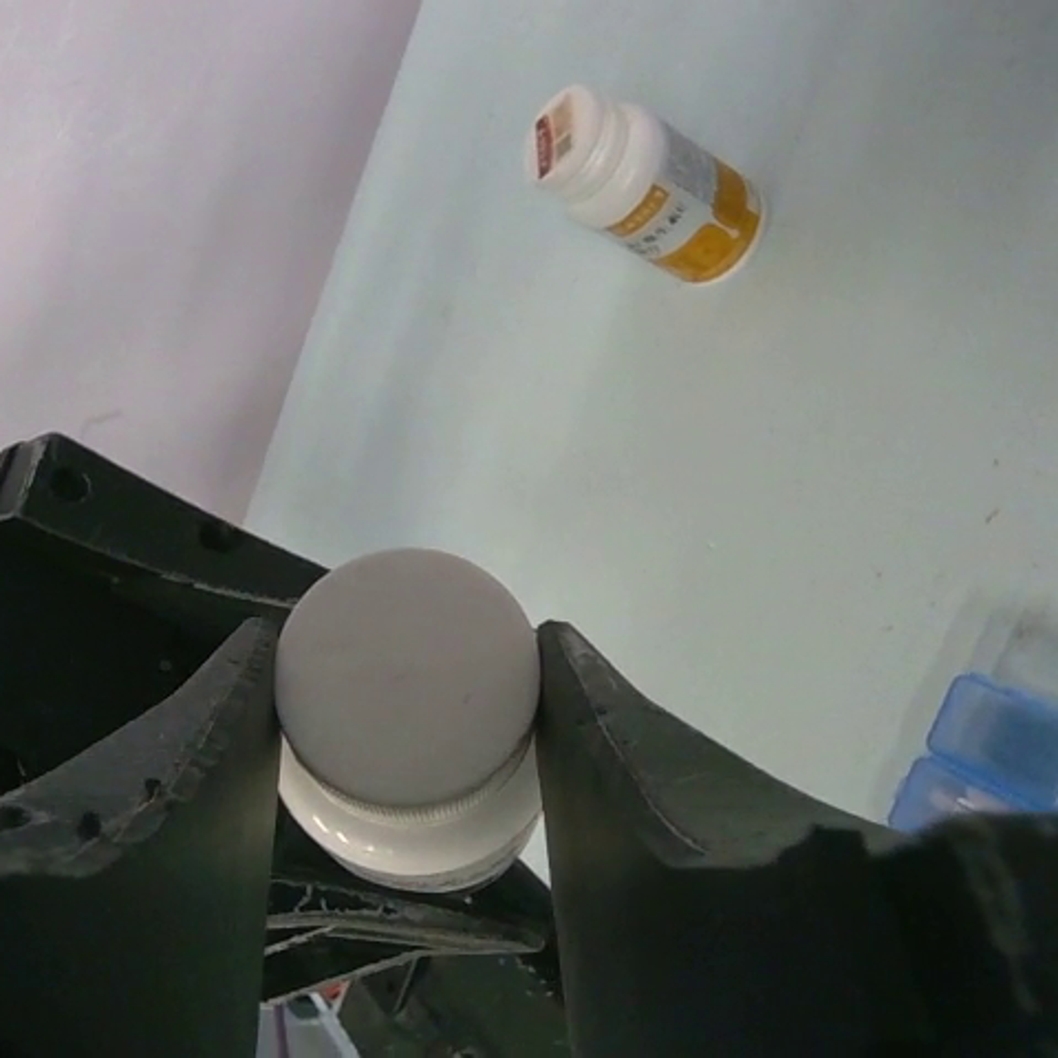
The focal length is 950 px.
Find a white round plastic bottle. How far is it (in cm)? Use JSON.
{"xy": [646, 188], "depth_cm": 36.7}
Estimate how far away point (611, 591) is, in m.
0.436
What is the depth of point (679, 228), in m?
0.384
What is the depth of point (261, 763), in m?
0.119
